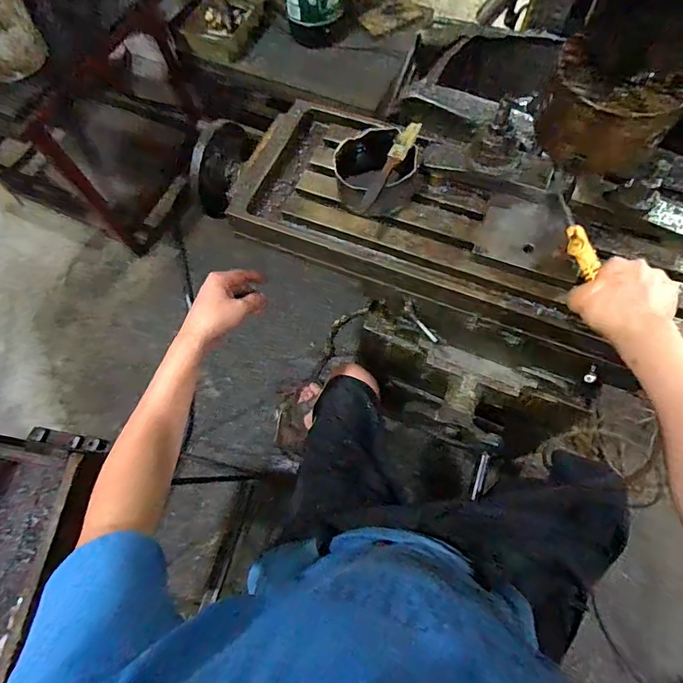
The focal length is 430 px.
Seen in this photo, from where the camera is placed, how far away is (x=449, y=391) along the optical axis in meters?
0.70

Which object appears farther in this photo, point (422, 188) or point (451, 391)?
point (451, 391)

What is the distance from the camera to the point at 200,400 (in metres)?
1.42

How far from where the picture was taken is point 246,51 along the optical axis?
134.9 centimetres

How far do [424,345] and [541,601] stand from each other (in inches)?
15.09

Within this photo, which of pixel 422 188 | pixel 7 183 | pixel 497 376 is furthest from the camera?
pixel 7 183

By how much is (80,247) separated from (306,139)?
1360 mm

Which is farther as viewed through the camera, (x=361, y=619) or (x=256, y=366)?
(x=256, y=366)

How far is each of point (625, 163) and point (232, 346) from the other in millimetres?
1217

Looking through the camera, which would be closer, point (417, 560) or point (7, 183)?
point (417, 560)

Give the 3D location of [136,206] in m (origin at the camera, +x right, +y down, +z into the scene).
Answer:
(-0.770, -0.508, 1.623)

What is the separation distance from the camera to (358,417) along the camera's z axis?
27.17 inches

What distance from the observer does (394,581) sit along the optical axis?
0.39 meters

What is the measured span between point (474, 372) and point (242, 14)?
143.2 centimetres

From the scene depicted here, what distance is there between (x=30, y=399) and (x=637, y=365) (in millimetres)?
1673

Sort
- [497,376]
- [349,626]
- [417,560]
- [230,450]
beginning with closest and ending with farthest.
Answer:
1. [349,626]
2. [417,560]
3. [497,376]
4. [230,450]

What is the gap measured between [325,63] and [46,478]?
1284 millimetres

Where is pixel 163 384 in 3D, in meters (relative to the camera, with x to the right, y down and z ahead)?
(-0.184, 0.045, 0.443)

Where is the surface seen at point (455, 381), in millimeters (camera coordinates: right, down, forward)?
(184, 65, 694)

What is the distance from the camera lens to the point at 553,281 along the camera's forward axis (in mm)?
531

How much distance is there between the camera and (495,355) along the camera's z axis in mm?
668

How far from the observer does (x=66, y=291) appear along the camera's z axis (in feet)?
5.32

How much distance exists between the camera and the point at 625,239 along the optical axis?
0.56m
